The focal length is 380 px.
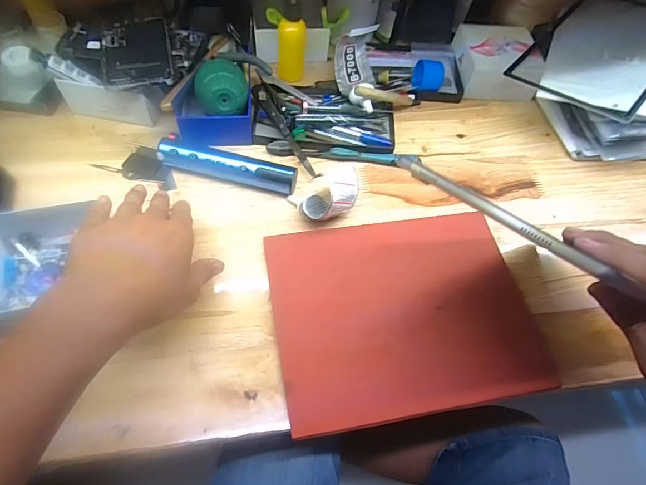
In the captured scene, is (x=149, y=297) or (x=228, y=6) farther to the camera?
(x=228, y=6)

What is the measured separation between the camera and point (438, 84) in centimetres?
51.2

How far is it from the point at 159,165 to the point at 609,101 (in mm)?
516

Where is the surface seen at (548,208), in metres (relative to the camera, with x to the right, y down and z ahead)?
(0.261, -0.037, 0.451)

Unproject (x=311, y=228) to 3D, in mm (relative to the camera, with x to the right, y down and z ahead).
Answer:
(-13, -13, 406)

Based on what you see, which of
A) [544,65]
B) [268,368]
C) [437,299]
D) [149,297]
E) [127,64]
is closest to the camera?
[149,297]

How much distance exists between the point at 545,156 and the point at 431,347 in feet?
0.996

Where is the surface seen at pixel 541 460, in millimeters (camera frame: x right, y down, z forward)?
(281, 283, 474)

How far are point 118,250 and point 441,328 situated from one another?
0.938 feet

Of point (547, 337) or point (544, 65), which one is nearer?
point (547, 337)

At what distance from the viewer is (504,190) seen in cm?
46.0

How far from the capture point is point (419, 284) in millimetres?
371

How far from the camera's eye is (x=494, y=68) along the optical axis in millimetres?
498

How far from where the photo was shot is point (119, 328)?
21.8 cm

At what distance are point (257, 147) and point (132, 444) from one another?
331 millimetres

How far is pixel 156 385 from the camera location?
306 millimetres

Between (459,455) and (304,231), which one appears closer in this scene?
(304,231)

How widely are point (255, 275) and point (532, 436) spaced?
1.433ft

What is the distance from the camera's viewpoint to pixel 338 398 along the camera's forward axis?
0.322m

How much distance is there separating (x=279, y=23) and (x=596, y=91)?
0.381m

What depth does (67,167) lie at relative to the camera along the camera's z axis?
1.336ft

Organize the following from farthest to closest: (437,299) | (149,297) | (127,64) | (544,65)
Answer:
(544,65) > (127,64) > (437,299) > (149,297)

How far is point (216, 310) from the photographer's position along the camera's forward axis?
0.346 metres
